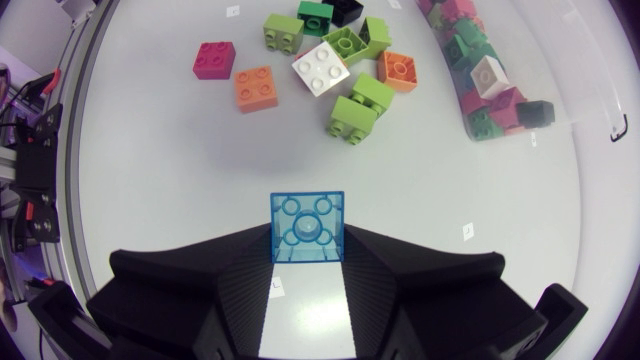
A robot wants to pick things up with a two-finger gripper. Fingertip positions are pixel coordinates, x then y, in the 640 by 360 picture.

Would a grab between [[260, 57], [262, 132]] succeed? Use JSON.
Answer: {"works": true}

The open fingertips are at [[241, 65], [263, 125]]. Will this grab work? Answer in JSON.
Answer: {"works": true}

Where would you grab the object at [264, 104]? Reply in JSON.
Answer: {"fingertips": [[249, 64], [258, 126]]}

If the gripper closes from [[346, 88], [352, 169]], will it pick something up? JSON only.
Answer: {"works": false, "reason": "blocked"}

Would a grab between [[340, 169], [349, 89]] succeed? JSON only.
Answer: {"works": false, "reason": "blocked"}

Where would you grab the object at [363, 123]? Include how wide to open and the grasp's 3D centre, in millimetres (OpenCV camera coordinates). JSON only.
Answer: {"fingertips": [[335, 163], [362, 98]], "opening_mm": 63, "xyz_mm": [32, -32, 182]}

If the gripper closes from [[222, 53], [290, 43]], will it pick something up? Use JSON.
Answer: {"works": false, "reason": "finger_hits_object"}

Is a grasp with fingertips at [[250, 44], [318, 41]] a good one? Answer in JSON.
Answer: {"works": true}

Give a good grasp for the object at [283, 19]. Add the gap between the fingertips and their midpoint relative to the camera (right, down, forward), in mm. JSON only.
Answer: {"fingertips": [[262, 33], [305, 49]], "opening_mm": 48, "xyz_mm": [-26, -120, 190]}

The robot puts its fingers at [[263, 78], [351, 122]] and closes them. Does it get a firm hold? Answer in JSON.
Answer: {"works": false, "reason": "slips"}

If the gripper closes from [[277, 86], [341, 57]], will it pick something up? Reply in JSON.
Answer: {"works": true}

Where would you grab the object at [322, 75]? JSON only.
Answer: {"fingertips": [[291, 51], [349, 115]]}

